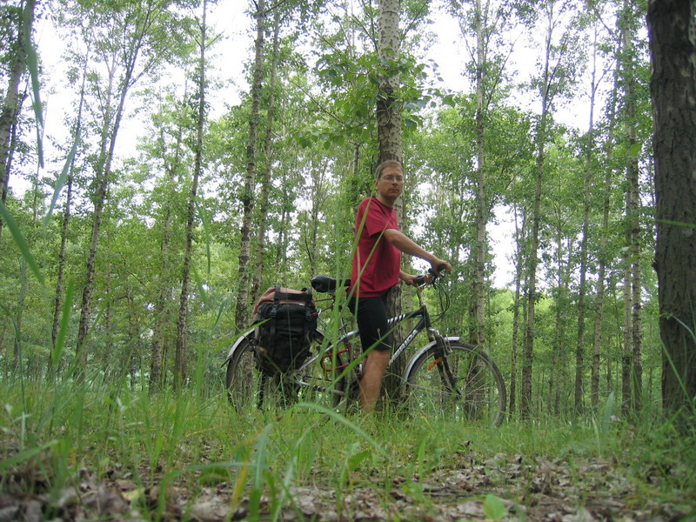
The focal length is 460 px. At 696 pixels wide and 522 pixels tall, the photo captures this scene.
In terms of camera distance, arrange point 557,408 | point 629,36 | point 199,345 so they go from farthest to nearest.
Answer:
point 629,36 > point 557,408 > point 199,345

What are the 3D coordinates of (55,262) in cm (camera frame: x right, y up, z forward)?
(-1195, -5, 1878)

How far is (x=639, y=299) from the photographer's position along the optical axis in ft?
45.8

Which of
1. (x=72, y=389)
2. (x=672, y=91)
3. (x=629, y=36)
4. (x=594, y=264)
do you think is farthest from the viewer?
(x=594, y=264)

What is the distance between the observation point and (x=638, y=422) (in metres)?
2.03

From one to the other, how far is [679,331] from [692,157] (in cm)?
91

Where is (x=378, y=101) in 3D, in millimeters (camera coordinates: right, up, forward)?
(337, 1794, 5172)

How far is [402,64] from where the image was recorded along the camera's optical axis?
16.2 feet

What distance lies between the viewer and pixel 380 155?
5.18 meters

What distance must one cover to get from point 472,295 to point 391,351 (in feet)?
52.8

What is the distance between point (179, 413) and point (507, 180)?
18567mm

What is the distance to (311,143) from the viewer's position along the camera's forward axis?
5930 millimetres

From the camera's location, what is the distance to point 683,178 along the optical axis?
2400 millimetres

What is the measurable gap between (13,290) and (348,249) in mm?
17772

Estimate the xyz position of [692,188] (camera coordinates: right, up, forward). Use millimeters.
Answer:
(1784, 377, 2387)

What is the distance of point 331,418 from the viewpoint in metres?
2.07

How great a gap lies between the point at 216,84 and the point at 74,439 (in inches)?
914

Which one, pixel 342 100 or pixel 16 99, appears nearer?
pixel 342 100

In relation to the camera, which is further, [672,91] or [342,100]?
[342,100]

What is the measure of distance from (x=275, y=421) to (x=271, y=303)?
211 centimetres

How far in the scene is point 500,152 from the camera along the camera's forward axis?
56.3ft

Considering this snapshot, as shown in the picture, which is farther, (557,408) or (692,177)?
(557,408)

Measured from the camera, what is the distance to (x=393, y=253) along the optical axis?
4.09 m
